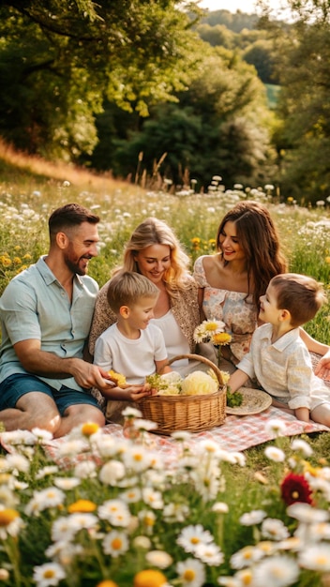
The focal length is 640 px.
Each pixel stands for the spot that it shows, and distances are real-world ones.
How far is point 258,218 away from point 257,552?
326 centimetres

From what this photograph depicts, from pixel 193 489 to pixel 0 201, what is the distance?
6.77 metres

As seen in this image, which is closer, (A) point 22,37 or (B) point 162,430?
(B) point 162,430

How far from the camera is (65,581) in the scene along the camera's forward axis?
6.61 feet

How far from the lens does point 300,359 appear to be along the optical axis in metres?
4.33

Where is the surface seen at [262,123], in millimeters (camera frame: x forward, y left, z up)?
(38938, -5934, 10307)

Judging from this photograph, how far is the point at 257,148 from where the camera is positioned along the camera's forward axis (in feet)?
100.0

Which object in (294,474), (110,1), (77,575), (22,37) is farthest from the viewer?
(22,37)

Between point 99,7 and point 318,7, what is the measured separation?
10216mm

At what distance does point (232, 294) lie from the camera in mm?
4961

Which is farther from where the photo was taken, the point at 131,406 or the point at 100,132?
the point at 100,132

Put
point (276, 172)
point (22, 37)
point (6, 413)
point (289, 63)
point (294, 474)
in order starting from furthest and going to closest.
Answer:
1. point (276, 172)
2. point (289, 63)
3. point (22, 37)
4. point (6, 413)
5. point (294, 474)

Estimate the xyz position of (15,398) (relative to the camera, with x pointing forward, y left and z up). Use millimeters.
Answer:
(3990, 928, -655)

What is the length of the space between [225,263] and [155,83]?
42.6 feet

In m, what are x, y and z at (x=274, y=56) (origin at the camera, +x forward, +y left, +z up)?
(27.41, -4.66, 10.09)

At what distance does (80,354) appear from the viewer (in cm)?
454

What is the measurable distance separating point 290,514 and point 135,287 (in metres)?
2.17

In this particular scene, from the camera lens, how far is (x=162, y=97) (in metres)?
18.2

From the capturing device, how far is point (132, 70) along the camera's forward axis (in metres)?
16.1

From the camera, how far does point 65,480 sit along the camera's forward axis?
2.06 meters

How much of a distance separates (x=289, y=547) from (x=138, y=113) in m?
35.6

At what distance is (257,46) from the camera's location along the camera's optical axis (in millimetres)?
58000

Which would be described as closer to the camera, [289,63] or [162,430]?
[162,430]
